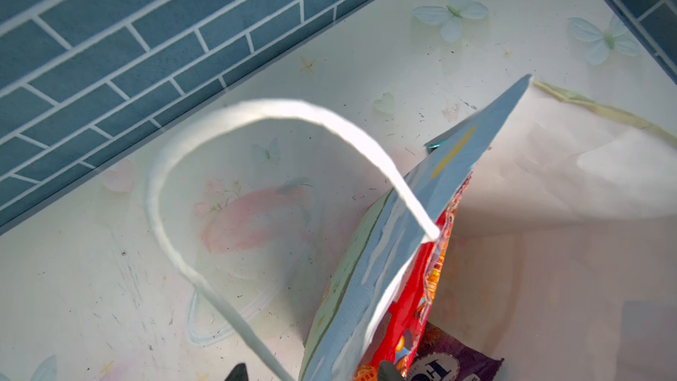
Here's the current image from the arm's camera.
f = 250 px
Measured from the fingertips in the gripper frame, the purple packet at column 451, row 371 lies 11.9 cm right, 11.5 cm down and 7.6 cm forward.
